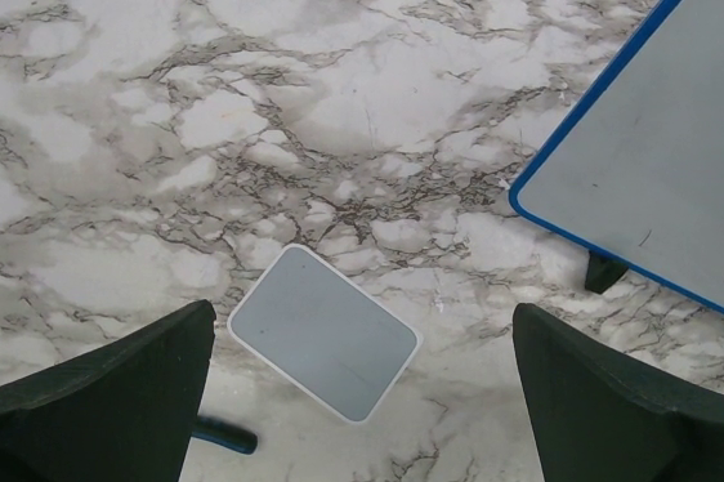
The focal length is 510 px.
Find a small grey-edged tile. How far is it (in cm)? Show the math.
Position in the image: (323, 333)
Endpoints: (257, 282), (392, 385)
Apparent span = sqrt((392 - 257)^2 + (385 - 282)^2) = 170 px
Actual span: about 10.2 cm
Distance from the camera = focal length * actual span / apparent span = 510 * 10.2 / 170 = 30.6 cm
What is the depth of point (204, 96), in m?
0.34
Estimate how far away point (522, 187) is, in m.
0.32
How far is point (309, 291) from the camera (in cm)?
30.7
